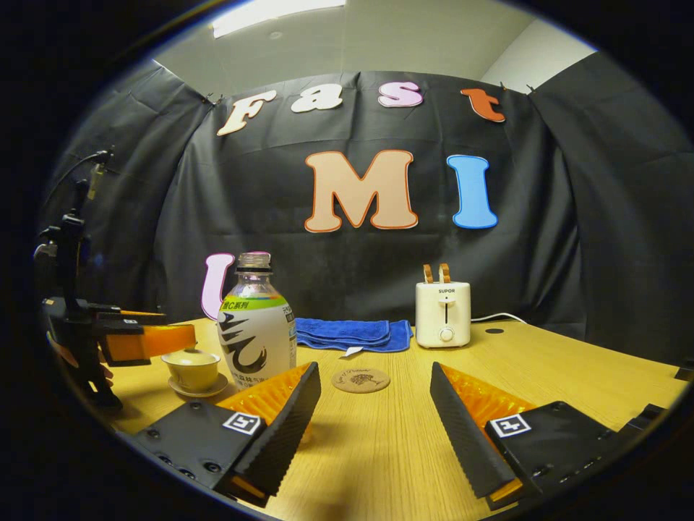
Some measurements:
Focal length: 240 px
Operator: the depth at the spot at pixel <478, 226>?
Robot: 690 mm.
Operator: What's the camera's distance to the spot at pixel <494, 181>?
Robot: 673 mm.
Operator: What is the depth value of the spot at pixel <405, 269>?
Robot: 765 mm.
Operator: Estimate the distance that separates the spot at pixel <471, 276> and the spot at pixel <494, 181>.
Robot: 408 mm.
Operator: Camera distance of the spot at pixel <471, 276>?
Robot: 691 mm.
